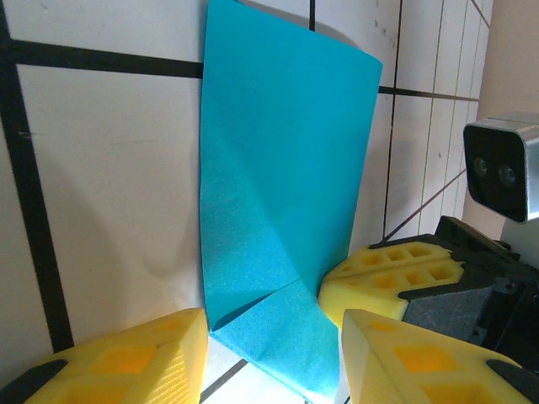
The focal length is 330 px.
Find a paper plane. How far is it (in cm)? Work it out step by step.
Pixel: (278, 168)
Endpoints: (249, 360), (296, 25)
Size in the image = √((296 − 249)² + (360 − 25)²) = 338 px
True size ≈ 12.2 cm
Distance from the camera = focal length × true size ÷ size in the image = 330 × 12.2 ÷ 338 = 11.9 cm
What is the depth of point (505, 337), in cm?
14.5
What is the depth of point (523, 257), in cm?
16.4
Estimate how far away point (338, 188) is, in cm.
15.6
